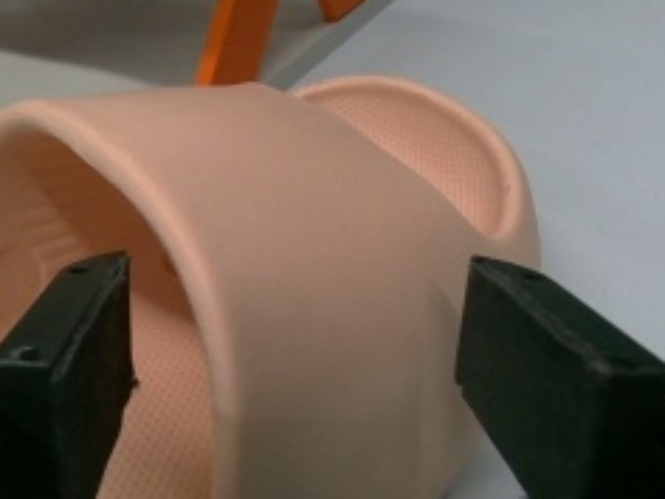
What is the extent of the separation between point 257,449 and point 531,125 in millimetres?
207

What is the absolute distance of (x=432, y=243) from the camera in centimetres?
10.8

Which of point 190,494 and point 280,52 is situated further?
point 280,52

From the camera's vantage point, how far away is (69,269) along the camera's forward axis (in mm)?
88

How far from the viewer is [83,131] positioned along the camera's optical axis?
3.67 inches

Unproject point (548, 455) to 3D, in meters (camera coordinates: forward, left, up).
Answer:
(0.077, -0.025, -0.024)

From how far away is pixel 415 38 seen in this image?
12.37 inches

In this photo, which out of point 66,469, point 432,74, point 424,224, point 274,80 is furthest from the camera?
point 432,74

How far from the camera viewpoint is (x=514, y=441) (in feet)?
0.277

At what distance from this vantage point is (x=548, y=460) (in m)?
0.077

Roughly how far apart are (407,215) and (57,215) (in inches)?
3.00

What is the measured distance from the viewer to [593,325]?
77 mm

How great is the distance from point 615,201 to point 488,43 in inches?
4.81

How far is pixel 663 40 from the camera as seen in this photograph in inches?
12.18

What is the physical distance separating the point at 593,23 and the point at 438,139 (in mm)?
192

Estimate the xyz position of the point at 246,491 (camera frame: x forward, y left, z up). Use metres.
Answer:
(0.076, 0.011, -0.031)

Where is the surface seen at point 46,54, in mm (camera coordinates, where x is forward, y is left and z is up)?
(283, 140, 96)

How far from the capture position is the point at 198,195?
0.090 m

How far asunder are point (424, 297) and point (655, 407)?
0.035m

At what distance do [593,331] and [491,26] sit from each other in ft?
0.914

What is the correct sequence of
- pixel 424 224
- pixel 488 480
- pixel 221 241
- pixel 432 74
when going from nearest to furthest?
pixel 221 241 < pixel 424 224 < pixel 488 480 < pixel 432 74

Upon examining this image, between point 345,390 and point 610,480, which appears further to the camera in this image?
point 345,390

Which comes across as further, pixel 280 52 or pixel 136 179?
pixel 280 52
